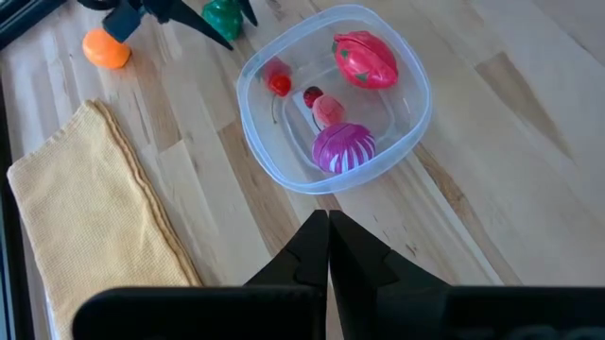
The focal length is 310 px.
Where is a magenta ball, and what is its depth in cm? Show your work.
Position in the image: (344, 149)
Endpoints: (313, 159), (371, 134)
Span in pixels = √((371 − 313)² + (159 − 134)²) = 63 px
Real span ≈ 5.6 cm
Distance from the camera = focal length × real span ÷ span in pixels = 310 × 5.6 ÷ 63 = 27.6 cm
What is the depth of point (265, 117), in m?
0.318
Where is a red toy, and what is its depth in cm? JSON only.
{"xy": [367, 58], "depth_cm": 27.1}
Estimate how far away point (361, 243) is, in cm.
7.8
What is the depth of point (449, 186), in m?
0.257
